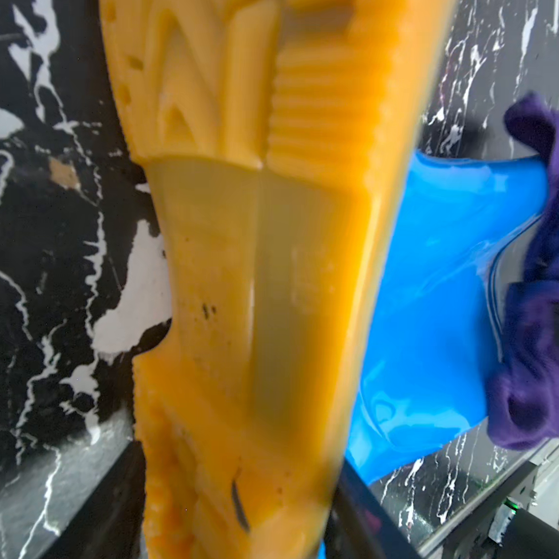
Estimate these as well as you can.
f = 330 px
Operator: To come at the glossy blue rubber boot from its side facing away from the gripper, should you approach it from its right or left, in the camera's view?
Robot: right
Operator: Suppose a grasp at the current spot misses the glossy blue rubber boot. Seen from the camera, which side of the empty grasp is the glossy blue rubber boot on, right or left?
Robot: right
